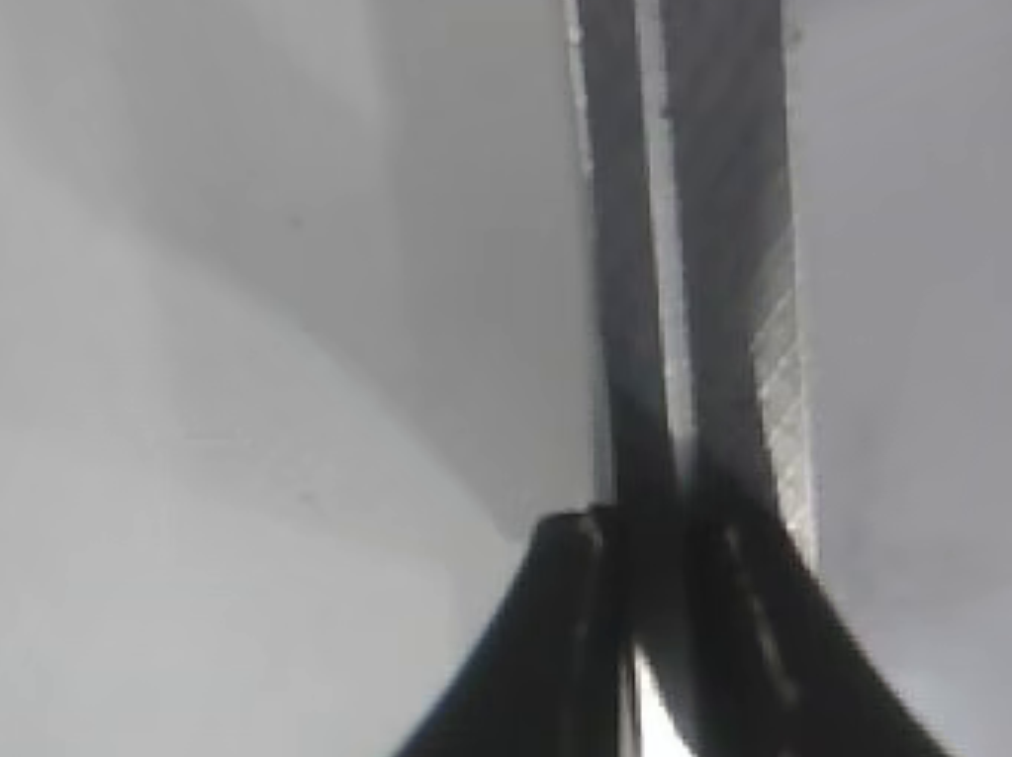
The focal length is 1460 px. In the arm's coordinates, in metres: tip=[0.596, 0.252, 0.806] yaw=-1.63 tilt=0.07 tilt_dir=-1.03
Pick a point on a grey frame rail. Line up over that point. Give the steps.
Grey frame rail: at (681, 51)
Going straight down, the gripper lands at: (649, 512)
Error right in the picture: about 0.001 m
Error up in the picture: about 0.045 m
Picture right, in the arm's axes = (cos(yaw), sin(yaw)) = (cos(-1.63), sin(-1.63)) = (-0.059, -0.998)
Picture up, in the arm's axes = (-sin(yaw), cos(yaw)) = (0.998, -0.059)
Move = error right * picture right + error up * picture up = 0.001 * (-0.059, -0.998) + 0.045 * (0.998, -0.059) = (0.045, -0.004) m
Target = tip + move = (0.596, 0.252) + (0.045, -0.004) = (0.641, 0.248) m
Distance to move = sqrt(0.045^2 + (-0.004)^2) = 0.045 m
Lined up before the move (within 0.02 m)? 0.045 >= 0.02, so no
